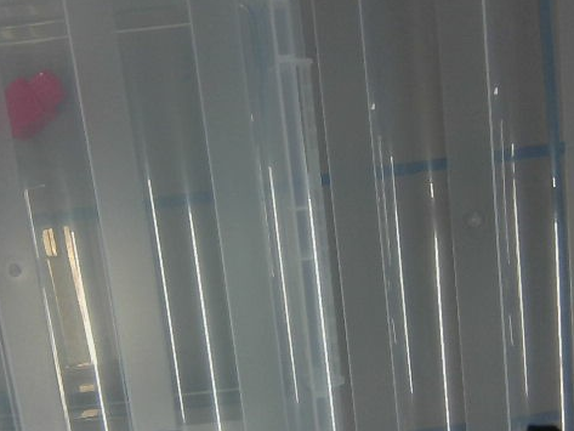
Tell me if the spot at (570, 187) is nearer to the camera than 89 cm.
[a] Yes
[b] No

a

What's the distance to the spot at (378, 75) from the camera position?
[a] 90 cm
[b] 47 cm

b

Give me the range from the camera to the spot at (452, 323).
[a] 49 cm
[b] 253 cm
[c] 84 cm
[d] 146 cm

a

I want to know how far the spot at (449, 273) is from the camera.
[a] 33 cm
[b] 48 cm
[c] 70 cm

b

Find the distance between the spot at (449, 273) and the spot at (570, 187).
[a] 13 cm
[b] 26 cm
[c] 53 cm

a

